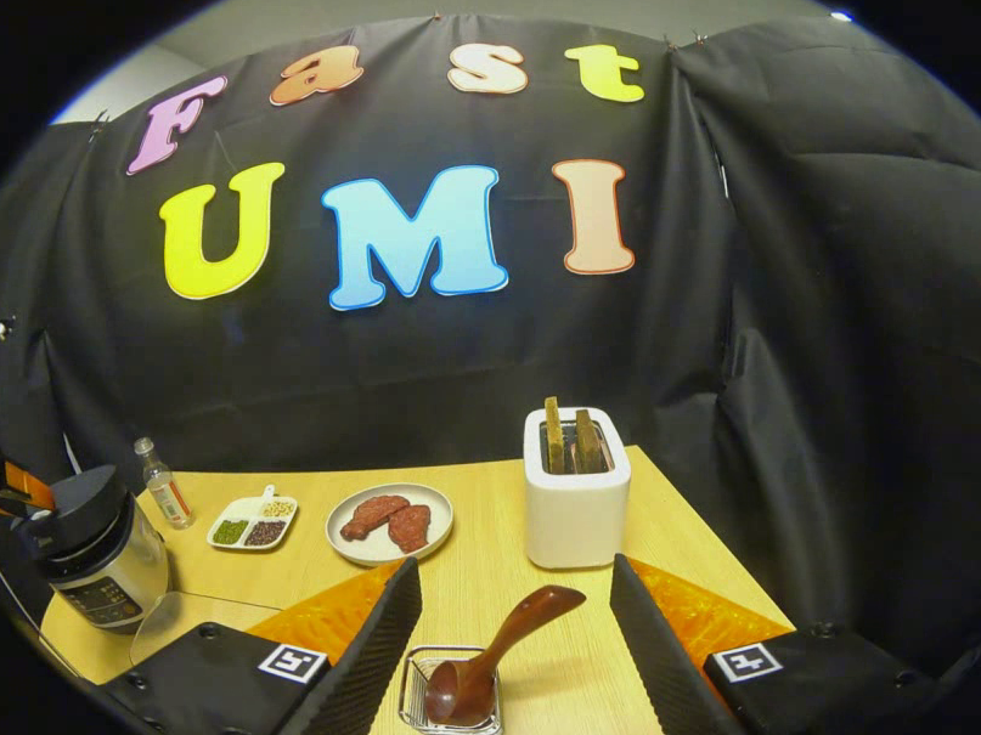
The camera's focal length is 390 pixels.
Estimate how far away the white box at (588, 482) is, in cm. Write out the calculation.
Actual size ≈ 11.7 cm
Edge pixels: (525, 484), (629, 481)
Size in the image = √((629 − 525)² + (484 − 481)²) = 104 px
Depth = focal length × actual size / size in the image = 390 × 11.7 / 104 = 43.9 cm
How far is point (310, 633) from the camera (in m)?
0.078
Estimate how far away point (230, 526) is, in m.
0.524
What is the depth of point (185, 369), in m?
0.644
